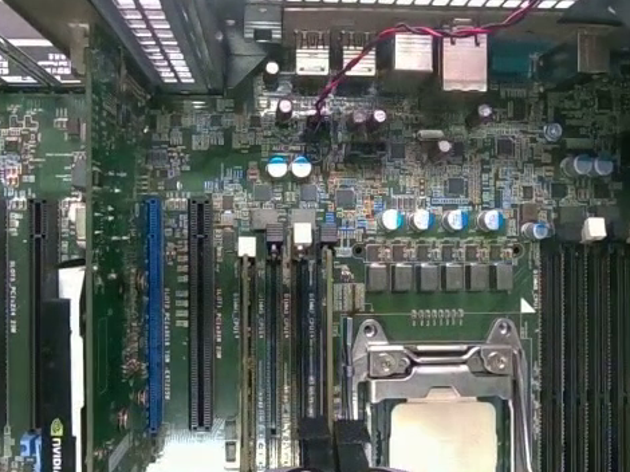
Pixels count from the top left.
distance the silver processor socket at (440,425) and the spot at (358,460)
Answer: 99 millimeters
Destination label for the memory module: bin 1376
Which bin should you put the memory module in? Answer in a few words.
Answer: Bin 1376
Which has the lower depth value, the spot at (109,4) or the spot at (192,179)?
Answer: The spot at (109,4)
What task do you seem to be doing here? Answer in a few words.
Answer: Working on computer hardware
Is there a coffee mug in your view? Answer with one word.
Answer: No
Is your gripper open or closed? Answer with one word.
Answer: Closed
